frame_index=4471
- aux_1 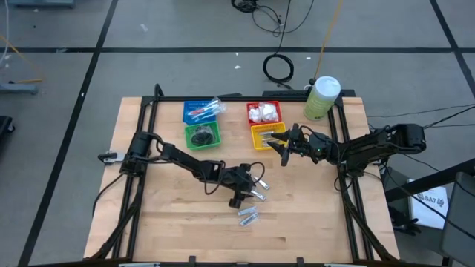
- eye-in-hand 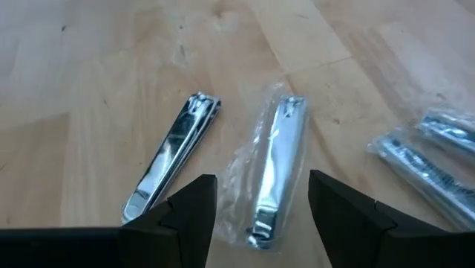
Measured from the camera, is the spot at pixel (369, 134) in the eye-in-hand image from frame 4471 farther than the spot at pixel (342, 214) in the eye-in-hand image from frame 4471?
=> Yes.
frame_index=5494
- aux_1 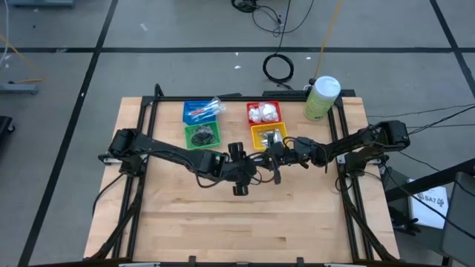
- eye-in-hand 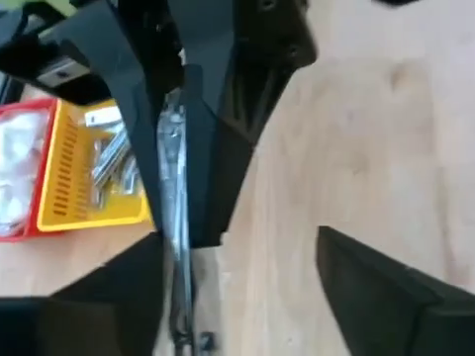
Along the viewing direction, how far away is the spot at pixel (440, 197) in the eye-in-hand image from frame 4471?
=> The photo places the spot at pixel (440, 197) in the eye-in-hand image from frame 4471 at a depth of 10.1 centimeters.
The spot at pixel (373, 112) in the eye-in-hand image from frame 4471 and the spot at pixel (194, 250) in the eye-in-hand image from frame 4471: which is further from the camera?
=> Comparing how far the spot at pixel (373, 112) in the eye-in-hand image from frame 4471 and the spot at pixel (194, 250) in the eye-in-hand image from frame 4471 are from the camera, the farther is the spot at pixel (373, 112) in the eye-in-hand image from frame 4471.
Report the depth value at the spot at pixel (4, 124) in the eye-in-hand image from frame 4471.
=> The spot at pixel (4, 124) in the eye-in-hand image from frame 4471 appears at a camera distance of 15.1 centimeters.
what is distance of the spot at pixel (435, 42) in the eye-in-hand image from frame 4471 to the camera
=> The spot at pixel (435, 42) in the eye-in-hand image from frame 4471 lies at roughly 15.2 centimeters from the camera.
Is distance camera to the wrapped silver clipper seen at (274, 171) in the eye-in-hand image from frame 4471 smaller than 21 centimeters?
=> Yes.
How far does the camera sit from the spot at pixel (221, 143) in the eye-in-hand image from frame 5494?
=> The camera sees the spot at pixel (221, 143) in the eye-in-hand image from frame 5494 at a depth of 8.9 centimeters.
